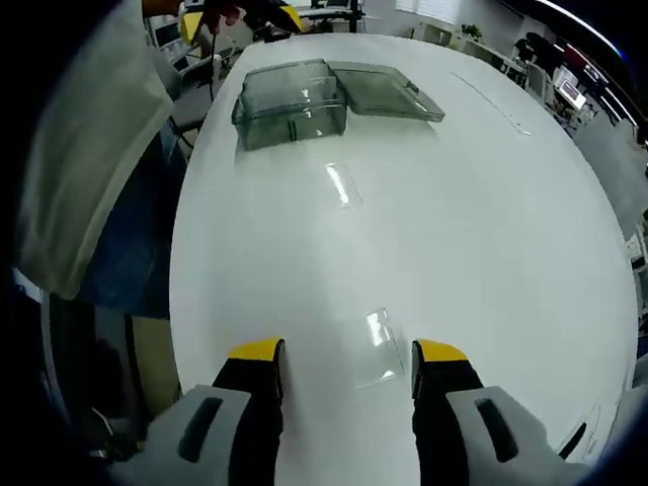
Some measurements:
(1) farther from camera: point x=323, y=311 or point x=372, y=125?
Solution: point x=372, y=125
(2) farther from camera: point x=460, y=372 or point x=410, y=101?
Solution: point x=410, y=101
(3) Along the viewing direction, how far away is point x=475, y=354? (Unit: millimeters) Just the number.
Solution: 125
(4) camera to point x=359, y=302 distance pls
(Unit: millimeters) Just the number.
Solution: 143
